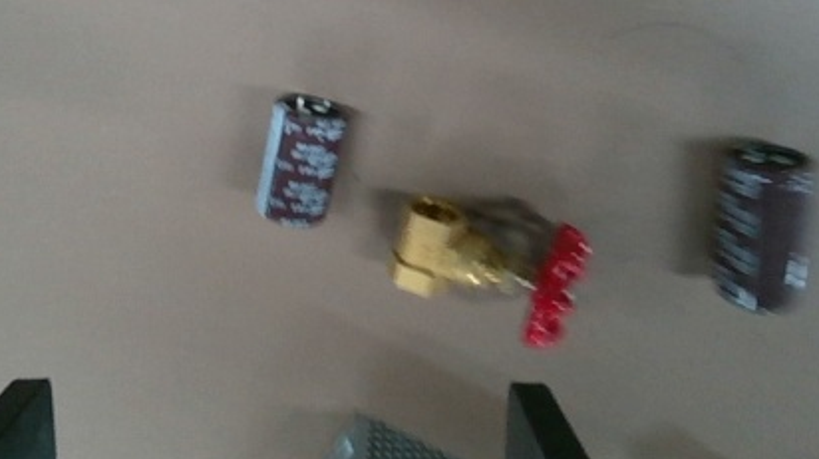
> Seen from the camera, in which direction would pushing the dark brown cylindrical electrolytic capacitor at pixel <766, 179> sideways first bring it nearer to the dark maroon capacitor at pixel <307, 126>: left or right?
left
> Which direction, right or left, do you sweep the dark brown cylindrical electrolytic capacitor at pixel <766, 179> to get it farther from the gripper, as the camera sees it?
right
